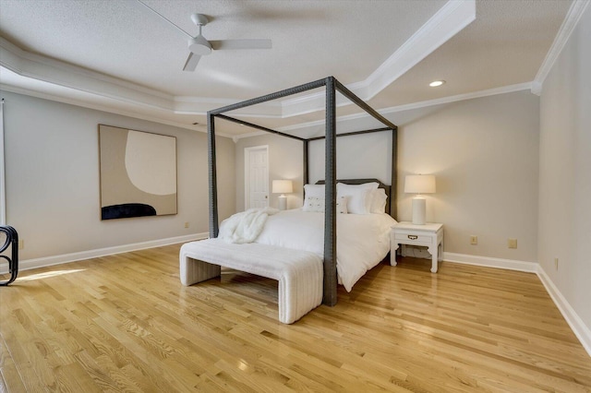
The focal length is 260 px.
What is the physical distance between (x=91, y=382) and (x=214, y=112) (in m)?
2.75

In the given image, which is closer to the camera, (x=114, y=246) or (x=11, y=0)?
(x=11, y=0)

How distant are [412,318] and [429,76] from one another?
8.40 ft

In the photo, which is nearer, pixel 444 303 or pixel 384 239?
pixel 444 303

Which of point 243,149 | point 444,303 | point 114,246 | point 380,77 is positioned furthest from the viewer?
point 243,149

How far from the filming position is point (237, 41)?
2176mm

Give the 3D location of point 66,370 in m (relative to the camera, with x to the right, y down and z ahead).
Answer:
(-1.36, 1.04, 1.54)

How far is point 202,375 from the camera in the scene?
1.50 m

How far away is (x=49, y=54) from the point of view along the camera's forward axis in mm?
2965

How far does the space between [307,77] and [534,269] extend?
381 cm

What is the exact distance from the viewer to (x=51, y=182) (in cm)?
371

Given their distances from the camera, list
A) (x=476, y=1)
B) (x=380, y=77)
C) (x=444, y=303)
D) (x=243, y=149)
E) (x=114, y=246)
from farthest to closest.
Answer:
(x=243, y=149), (x=114, y=246), (x=380, y=77), (x=444, y=303), (x=476, y=1)

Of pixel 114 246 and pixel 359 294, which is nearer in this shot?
pixel 359 294

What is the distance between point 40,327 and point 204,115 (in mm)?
3623

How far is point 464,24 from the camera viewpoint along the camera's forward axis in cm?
203

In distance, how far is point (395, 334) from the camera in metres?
1.89

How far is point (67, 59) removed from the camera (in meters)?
3.07

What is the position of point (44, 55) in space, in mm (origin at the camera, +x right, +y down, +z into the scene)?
(-2896, -1627, 2994)

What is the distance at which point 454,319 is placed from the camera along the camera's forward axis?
82.5 inches

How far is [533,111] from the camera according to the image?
3193 mm

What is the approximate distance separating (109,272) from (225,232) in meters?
1.72

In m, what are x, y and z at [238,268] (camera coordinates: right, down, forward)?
(-0.53, 0.68, 2.42)

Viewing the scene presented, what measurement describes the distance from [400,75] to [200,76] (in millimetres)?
2553
